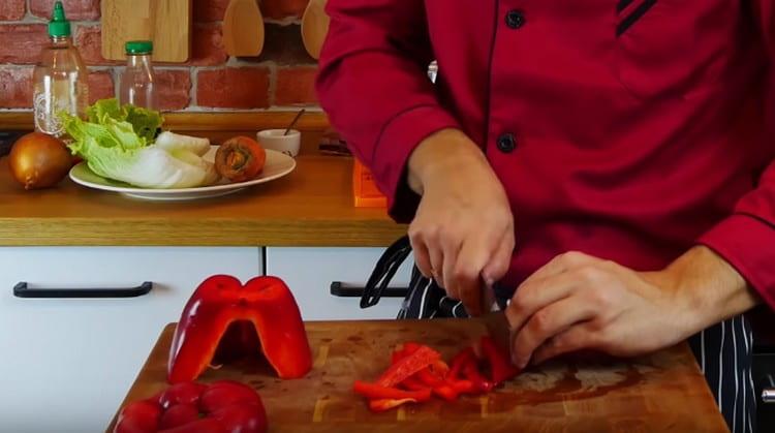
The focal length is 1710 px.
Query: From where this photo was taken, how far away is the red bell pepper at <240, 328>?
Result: Looks like 1.43 metres.
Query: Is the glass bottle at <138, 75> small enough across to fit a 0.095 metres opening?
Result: Yep
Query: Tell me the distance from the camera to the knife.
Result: It's roughly 1.47 metres from the lens.
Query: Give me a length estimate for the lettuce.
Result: Roughly 0.19 metres at its longest.
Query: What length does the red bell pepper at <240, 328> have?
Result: Estimated 0.11 metres.
